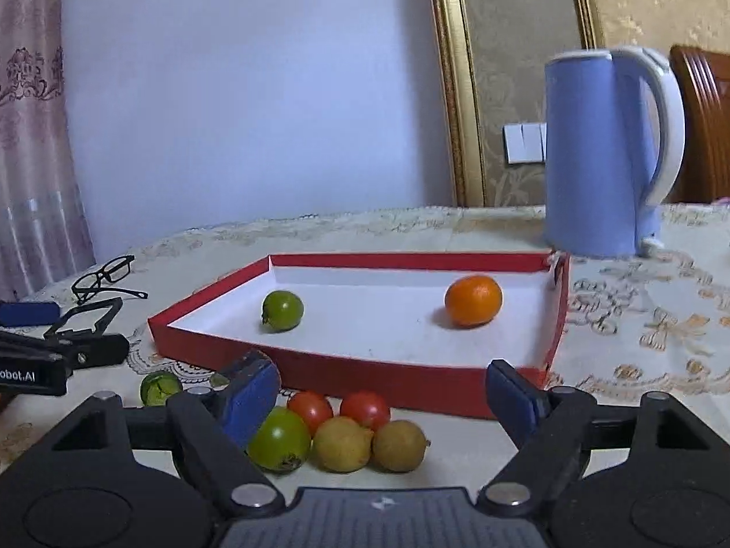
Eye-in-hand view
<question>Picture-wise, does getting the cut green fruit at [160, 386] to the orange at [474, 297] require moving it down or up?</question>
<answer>up</answer>
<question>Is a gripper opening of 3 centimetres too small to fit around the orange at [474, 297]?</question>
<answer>yes</answer>
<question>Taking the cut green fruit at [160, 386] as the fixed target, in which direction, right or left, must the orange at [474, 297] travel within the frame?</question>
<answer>left</answer>
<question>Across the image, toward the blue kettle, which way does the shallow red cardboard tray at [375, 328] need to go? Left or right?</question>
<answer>right</answer>
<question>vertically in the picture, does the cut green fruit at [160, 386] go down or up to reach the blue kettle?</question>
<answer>up</answer>
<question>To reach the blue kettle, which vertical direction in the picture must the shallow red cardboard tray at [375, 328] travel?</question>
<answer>up</answer>
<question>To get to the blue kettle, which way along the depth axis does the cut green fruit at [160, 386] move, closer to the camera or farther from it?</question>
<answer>farther</answer>
